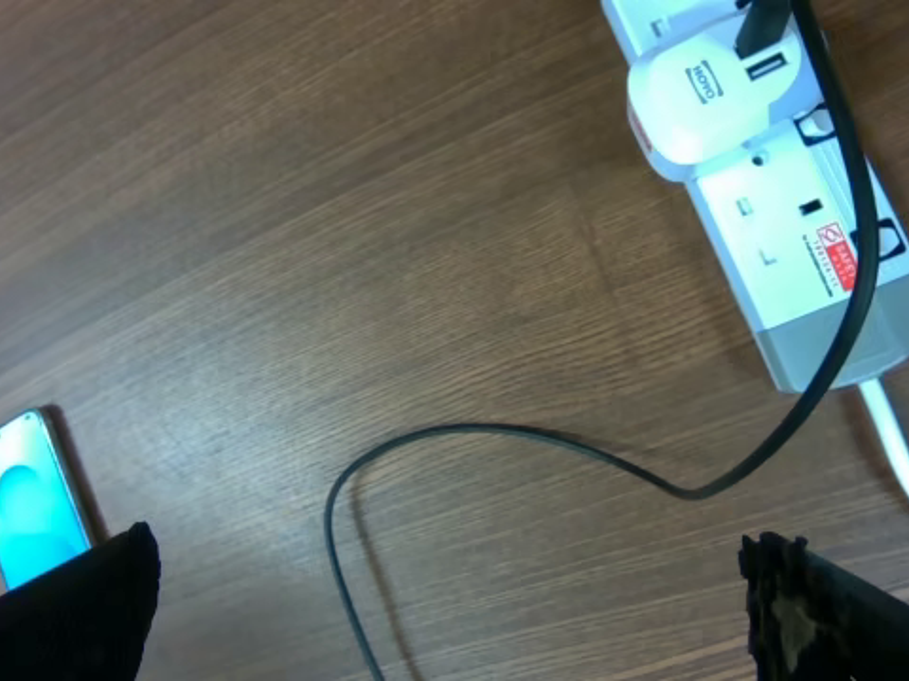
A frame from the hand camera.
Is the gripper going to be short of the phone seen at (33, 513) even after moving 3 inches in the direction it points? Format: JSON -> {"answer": true}
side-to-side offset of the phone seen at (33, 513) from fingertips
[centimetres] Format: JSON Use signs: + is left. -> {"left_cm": 24.8}
